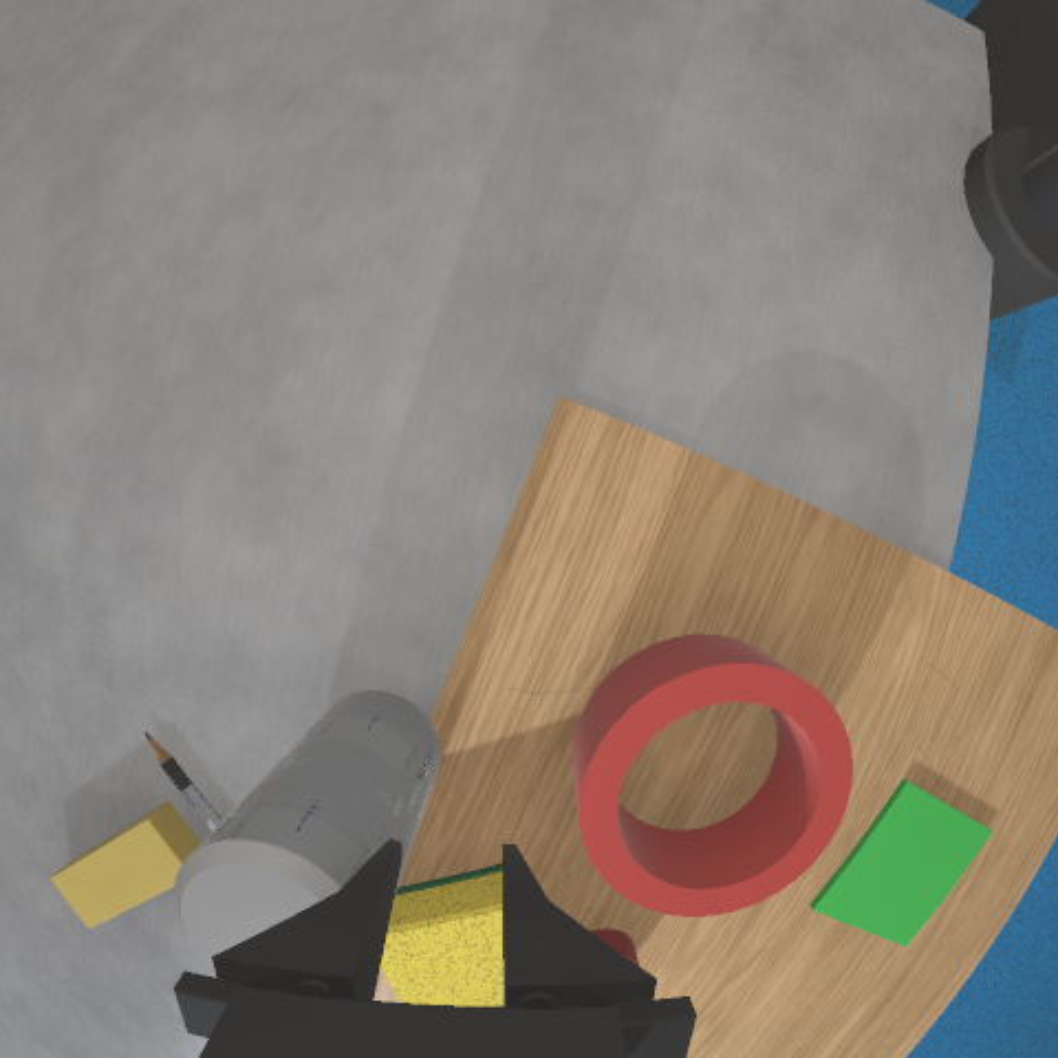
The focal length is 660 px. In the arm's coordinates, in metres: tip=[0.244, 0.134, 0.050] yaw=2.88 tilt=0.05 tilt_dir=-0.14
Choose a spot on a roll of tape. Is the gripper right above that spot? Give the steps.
Roll of tape: pixel (739, 840)
Going straight down, the gripper lands at: (484, 709)
Gap right in the image ≈ 0.107 m
Gap up in the image ≈ -0.051 m
Image right, in the arm's axes = (cos(yaw), sin(yaw)) = (cos(2.88), sin(2.88)) = (-0.966, 0.259)
Image up, in the arm's axes = (-sin(yaw), cos(yaw)) = (-0.259, -0.966)
Move = gap right * image right + gap up * image up = 0.107 * (-0.966, 0.259) + (-0.051) * (-0.259, -0.966) = (-0.090, 0.077) m
Goal = tip + move = (0.244, 0.134) + (-0.090, 0.077) = (0.154, 0.211) m
Length of the move = sqrt((-0.090)^2 + 0.077^2) = 0.118 m
Lined up (within 0.02 m)? 0.118 >= 0.02, so no
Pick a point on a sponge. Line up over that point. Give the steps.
Sponge: pixel (448, 940)
Going straight down, the gripper lands at: (484, 709)
Gap right in the image ≈ -0.012 m
Gap up in the image ≈ -0.092 m
Image right, in the arm's axes = (cos(yaw), sin(yaw)) = (cos(2.88), sin(2.88)) = (-0.966, 0.259)
Image up, in the arm's axes = (-sin(yaw), cos(yaw)) = (-0.259, -0.966)
Move = gap right * image right + gap up * image up = -0.012 * (-0.966, 0.259) + (-0.092) * (-0.259, -0.966) = (0.035, 0.086) m
Goal = tip + move = (0.244, 0.134) + (0.035, 0.086) = (0.279, 0.220) m
Length of the move = sqrt(0.035^2 + 0.086^2) = 0.093 m
Lined up before the move (within 0.02 m)? 0.093 >= 0.02, so no
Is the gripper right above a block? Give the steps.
Block: pixel (126, 867)
Going straight down, the gripper lands at: (484, 709)
Gap right in the image ≈ -0.173 m
Gap up in the image ≈ -0.093 m
Image right, in the arm's axes = (cos(yaw), sin(yaw)) = (cos(2.88), sin(2.88)) = (-0.966, 0.259)
Image up, in the arm's axes = (-sin(yaw), cos(yaw)) = (-0.259, -0.966)
Move = gap right * image right + gap up * image up = -0.173 * (-0.966, 0.259) + (-0.093) * (-0.259, -0.966) = (0.191, 0.045) m
Goal = tip + move = (0.244, 0.134) + (0.191, 0.045) = (0.435, 0.179) m
Length of the move = sqrt(0.191^2 + 0.045^2) = 0.196 m
Lined up (within 0.02 m)? 0.196 >= 0.02, so no
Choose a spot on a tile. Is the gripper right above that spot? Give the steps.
Tile: pixel (902, 865)
Going straight down, the gripper lands at: (484, 709)
Gap right in the image ≈ 0.205 m
Gap up in the image ≈ -0.087 m
Image right, in the arm's axes = (cos(yaw), sin(yaw)) = (cos(2.88), sin(2.88)) = (-0.966, 0.259)
Image up, in the arm's axes = (-sin(yaw), cos(yaw)) = (-0.259, -0.966)
Move = gap right * image right + gap up * image up = 0.205 * (-0.966, 0.259) + (-0.087) * (-0.259, -0.966) = (-0.175, 0.137) m
Goal = tip + move = (0.244, 0.134) + (-0.175, 0.137) = (0.069, 0.271) m
Length of the move = sqrt((-0.175)^2 + 0.137^2) = 0.222 m
Lined up (within 0.02 m)? 0.222 >= 0.02, so no
